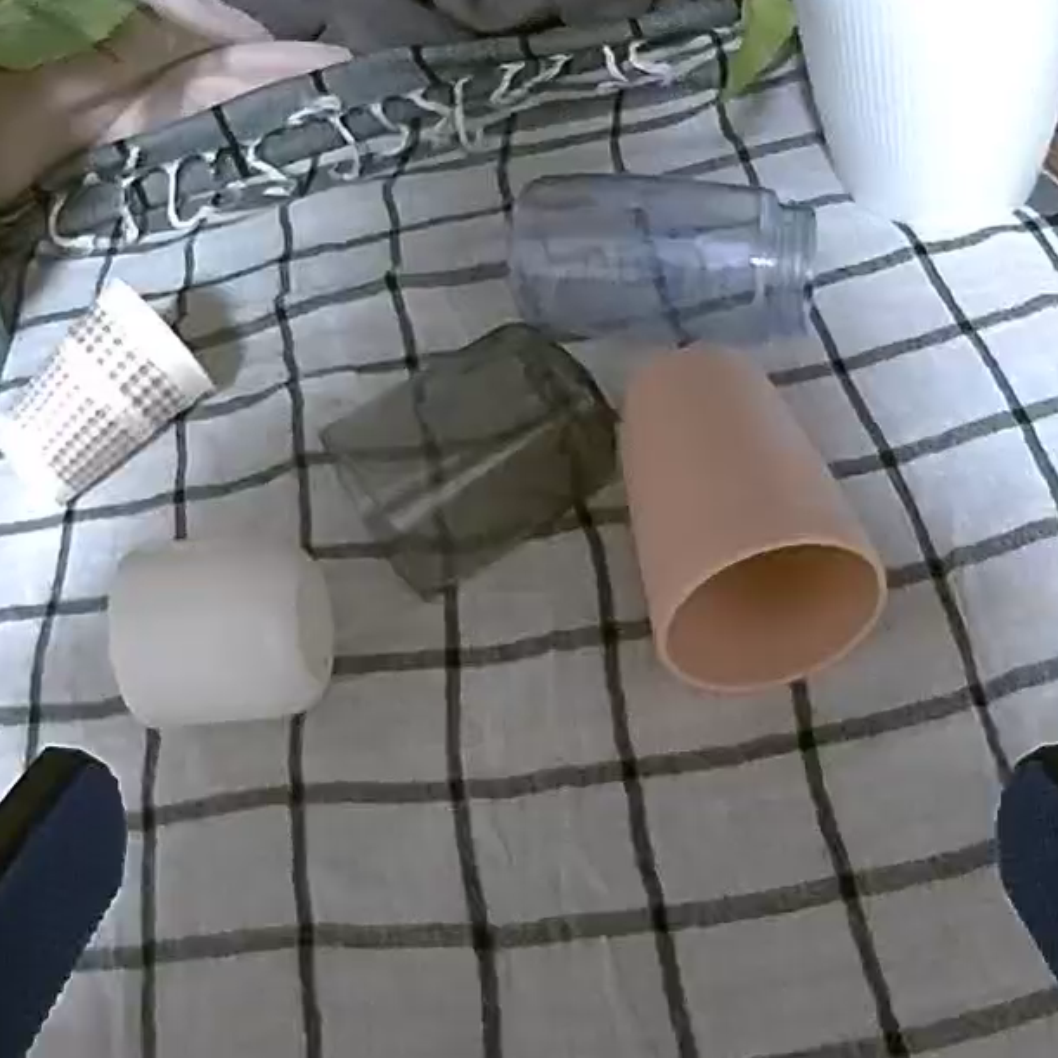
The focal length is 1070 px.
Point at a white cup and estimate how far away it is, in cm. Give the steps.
Location: (220, 631)
Endpoints: (213, 539), (228, 722)
Size in pixels = √((228 − 213)² + (722 − 539)²) = 184 px
Real size ≈ 6.3 cm
Distance from the camera = focal length × real size ÷ size in pixels = 1070 × 6.3 ÷ 184 = 36.6 cm
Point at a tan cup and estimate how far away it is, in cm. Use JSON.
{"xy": [721, 466], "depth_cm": 33.1}
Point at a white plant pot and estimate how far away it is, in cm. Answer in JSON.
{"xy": [934, 52], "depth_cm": 39.6}
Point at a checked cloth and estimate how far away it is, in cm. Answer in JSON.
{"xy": [539, 1020], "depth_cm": 28.8}
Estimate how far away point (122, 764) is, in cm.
37.3
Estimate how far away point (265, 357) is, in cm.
50.6
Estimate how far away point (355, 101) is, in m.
0.586
